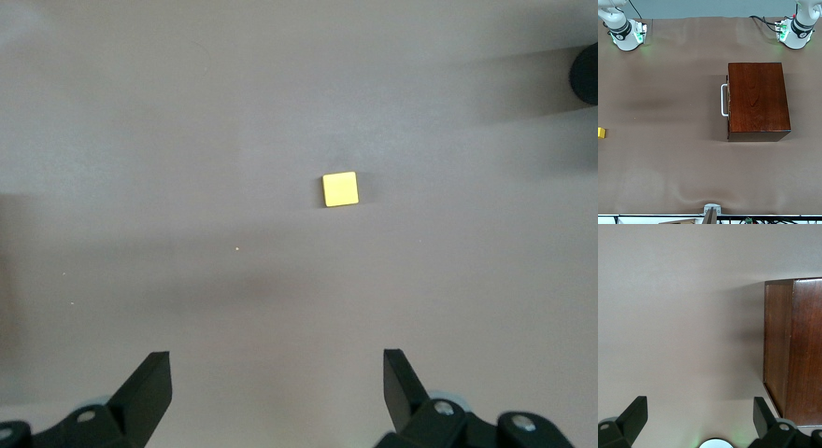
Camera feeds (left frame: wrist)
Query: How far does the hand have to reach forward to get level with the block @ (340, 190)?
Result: Projected onto the approach axis, the distance from the fingertips to the block @ (340, 190) comes to 416 mm.
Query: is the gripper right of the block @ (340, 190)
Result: No.
